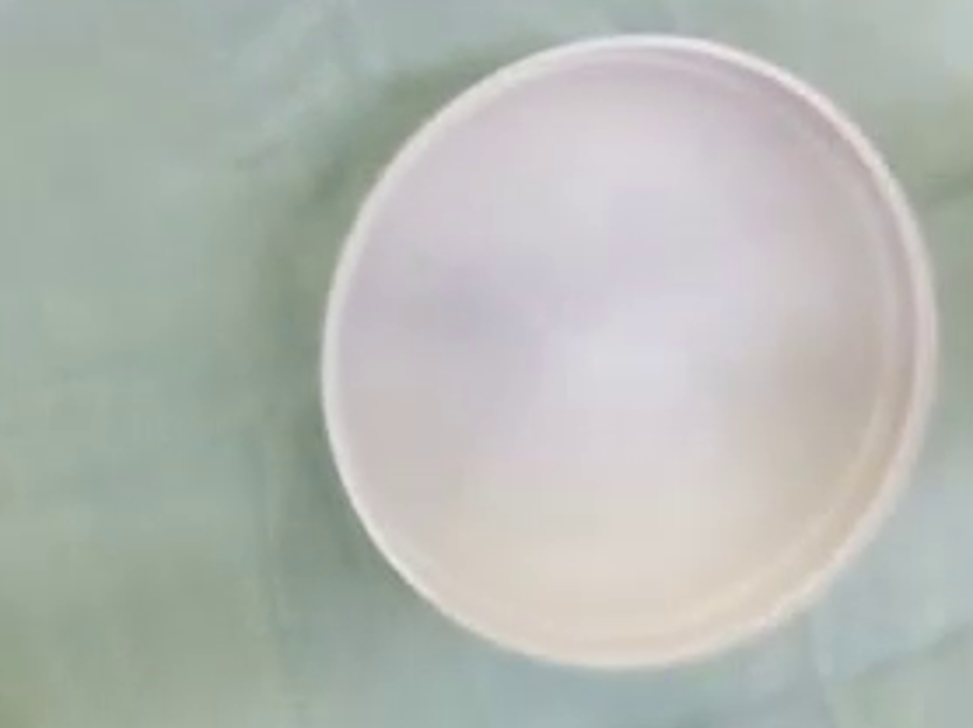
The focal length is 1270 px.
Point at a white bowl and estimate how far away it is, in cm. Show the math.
Location: (624, 348)
Endpoints: (628, 36), (628, 666)
Size in the image = 666 - 36 = 630 px
Actual size ≈ 12.9 cm
Distance from the camera = focal length * actual size / size in the image = 1270 * 12.9 / 630 = 26.0 cm
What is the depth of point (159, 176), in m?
0.248
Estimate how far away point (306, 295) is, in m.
0.257
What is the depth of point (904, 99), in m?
0.272
